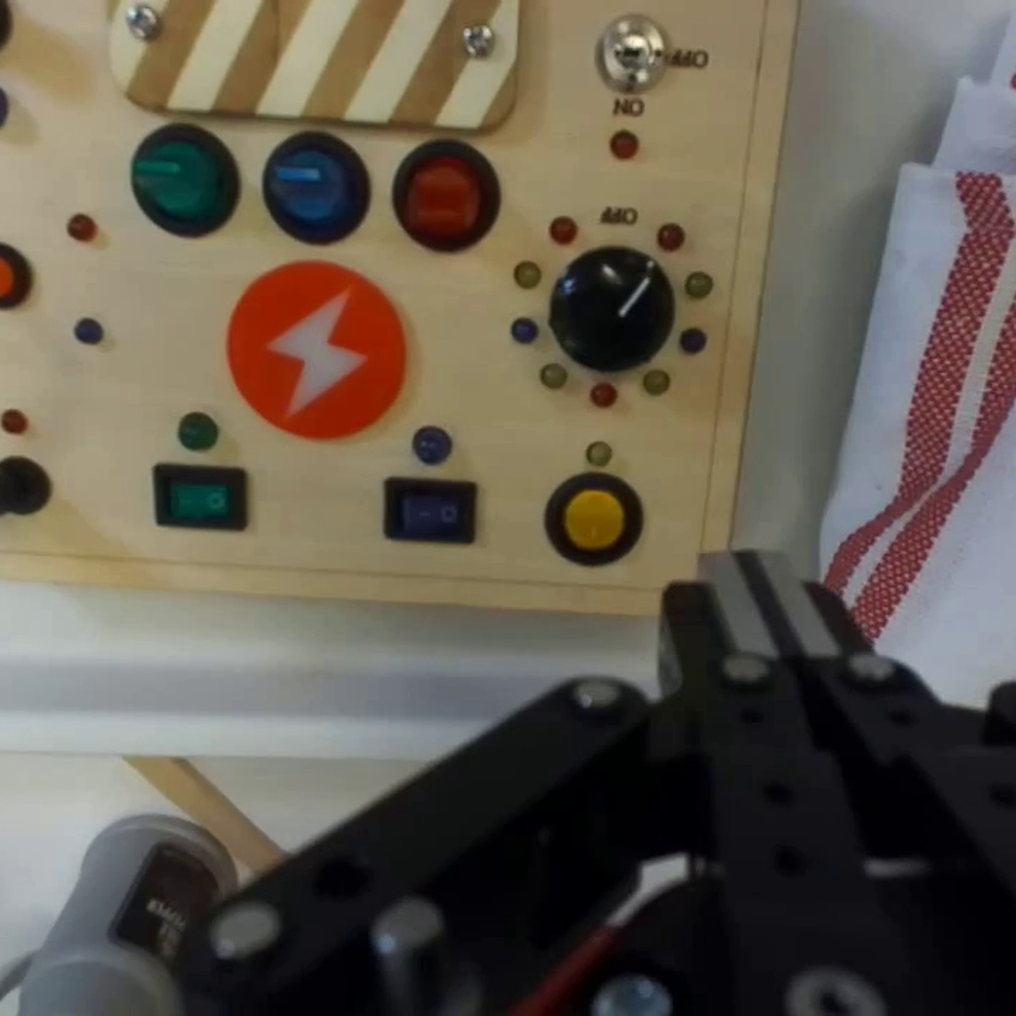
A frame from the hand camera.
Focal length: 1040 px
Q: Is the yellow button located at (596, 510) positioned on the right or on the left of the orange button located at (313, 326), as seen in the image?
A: Right.
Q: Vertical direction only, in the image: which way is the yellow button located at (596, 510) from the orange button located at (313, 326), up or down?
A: Down.
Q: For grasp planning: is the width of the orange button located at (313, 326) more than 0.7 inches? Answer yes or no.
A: Yes.
